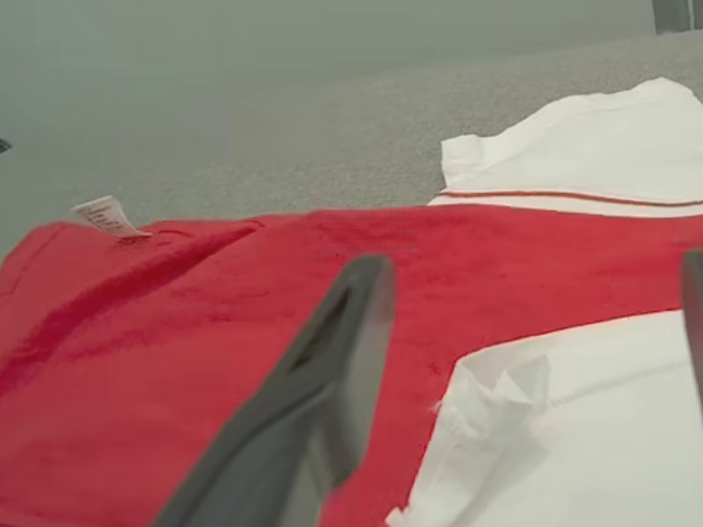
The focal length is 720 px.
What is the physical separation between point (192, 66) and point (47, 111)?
0.271 meters

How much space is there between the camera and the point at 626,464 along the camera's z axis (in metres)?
0.208

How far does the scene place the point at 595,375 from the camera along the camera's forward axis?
232mm

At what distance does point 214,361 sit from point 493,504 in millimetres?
149

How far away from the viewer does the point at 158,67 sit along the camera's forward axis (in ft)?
3.263

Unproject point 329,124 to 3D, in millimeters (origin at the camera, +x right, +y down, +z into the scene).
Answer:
(-13, -90, 475)

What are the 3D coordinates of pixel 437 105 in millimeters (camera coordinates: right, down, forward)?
(54, -99, 448)

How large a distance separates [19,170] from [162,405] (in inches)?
15.07

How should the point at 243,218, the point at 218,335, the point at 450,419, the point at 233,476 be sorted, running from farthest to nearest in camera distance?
the point at 243,218, the point at 218,335, the point at 450,419, the point at 233,476

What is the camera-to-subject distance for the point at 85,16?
97.8 cm

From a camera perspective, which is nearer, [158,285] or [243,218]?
[158,285]

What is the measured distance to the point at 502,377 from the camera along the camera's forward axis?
0.243 meters

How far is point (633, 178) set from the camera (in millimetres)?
303

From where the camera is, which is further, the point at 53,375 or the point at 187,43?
the point at 187,43

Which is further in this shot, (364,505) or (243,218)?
(243,218)

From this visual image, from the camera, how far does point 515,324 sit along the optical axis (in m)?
0.267

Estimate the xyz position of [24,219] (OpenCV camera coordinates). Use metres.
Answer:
(-0.211, -0.030, 0.525)

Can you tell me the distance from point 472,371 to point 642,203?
0.108m

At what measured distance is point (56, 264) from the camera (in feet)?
1.382

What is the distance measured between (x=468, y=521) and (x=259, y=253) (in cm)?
18.2

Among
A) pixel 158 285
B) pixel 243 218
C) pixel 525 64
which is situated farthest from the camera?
pixel 525 64

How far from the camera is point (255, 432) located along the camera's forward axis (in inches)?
3.21

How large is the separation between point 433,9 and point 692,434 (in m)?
0.678
